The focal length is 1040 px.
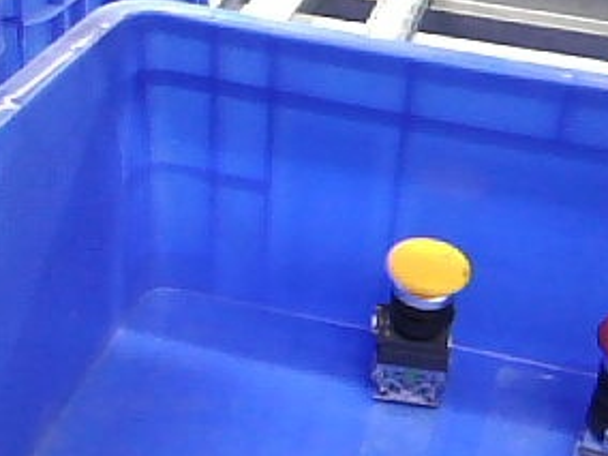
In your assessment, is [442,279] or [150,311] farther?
[150,311]

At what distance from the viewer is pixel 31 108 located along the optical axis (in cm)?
39.7

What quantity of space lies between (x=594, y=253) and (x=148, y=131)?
0.699ft

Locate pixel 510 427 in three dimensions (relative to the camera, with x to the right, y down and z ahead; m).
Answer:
(0.095, 0.091, 0.475)

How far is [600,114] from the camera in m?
0.436

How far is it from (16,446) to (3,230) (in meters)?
0.096

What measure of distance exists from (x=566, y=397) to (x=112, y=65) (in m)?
0.258

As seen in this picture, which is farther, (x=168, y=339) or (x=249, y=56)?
(x=168, y=339)

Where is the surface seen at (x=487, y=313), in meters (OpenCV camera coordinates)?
(0.089, 0.041, 0.503)

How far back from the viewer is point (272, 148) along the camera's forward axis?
487 millimetres

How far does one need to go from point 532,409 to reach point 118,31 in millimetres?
253

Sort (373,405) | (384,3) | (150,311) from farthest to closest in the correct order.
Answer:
1. (384,3)
2. (150,311)
3. (373,405)

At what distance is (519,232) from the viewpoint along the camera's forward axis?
0.475 meters

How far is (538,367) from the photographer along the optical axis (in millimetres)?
508

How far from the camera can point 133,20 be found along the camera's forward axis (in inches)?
18.35

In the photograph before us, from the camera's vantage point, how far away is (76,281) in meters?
0.460

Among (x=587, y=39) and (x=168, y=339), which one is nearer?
(x=168, y=339)

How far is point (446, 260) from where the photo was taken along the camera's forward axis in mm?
457

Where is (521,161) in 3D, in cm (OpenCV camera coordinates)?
(9.5, -2.9, 45.6)

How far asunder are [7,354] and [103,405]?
7.8 cm

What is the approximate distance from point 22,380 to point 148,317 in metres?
0.110

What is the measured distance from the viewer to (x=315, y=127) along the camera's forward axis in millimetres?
475

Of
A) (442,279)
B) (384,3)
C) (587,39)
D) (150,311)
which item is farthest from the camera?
(587,39)
